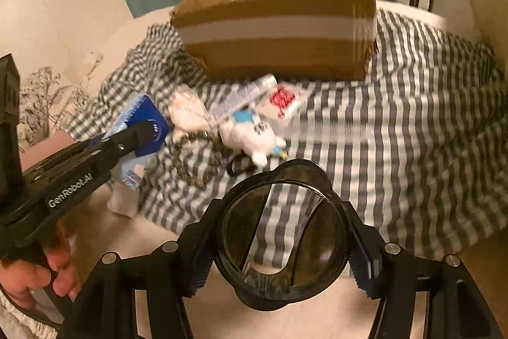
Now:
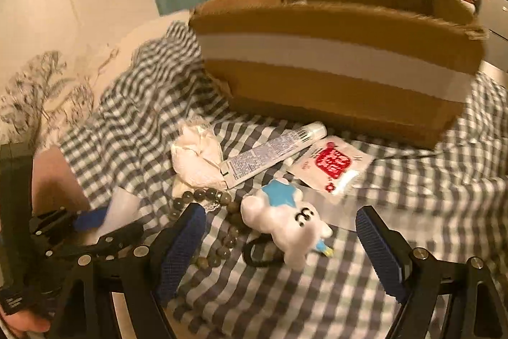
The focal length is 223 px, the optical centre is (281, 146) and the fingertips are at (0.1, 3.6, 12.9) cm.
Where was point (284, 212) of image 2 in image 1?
[246, 127]
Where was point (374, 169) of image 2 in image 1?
[313, 99]
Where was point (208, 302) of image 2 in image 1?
[205, 205]
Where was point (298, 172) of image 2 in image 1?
[259, 110]
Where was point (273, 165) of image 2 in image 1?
[240, 107]
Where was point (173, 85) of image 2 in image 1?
[162, 72]
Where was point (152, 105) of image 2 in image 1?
[149, 90]
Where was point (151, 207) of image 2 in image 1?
[156, 157]
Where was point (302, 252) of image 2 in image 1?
[263, 153]
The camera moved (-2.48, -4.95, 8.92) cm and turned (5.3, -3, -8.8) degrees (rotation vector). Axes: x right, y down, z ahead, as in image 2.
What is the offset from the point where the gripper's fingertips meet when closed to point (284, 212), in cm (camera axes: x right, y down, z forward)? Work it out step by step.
Match in image 1: (246, 127)
Lens distortion: small
Without the rotation = (246, 127) rotated by (-5.3, 3, 8.8) degrees = (260, 143)
Disparity in y = 143 - 212 = -69 px
Pixels from centre = 143 - 146 = -3 px
Depth = (focal length · move down - pixels from centre · move ahead) / disparity = (223 · (-4.95) - (-3) · 8.92) / (-69) = (-1103.85 - (-26.76)) / (-69) = -1077.09 / (-69) = 15.6 cm
Right of the camera = (x - centre x) · depth / focal length = (284 - 281) · 15.6 / 223 = 0.2 cm
Down from the camera = (y - centre y) · depth / focal length = (212 - 146) · 15.6 / 223 = 4.6 cm
From the fingertips = (right, down, depth) - fingertips = (0.2, 4.6, 15.6) - (0.1, 3.6, 12.9) = (0.1, 1.0, 2.7) cm
If I closed now, would that point be between the fingertips? no
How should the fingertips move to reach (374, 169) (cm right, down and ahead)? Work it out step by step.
Match in image 1: (313, 99)
Lens distortion: too large to triangulate
Estimated depth ≈ 20.2 cm
Right of the camera ≈ 9.0 cm
Down from the camera ≈ 2.2 cm
From the fingertips = (right, down, depth) - fingertips = (9.0, 2.2, 20.2) - (0.1, 3.6, 12.9) = (8.9, -1.4, 7.3) cm
If I closed now, would that point be between the fingertips? no
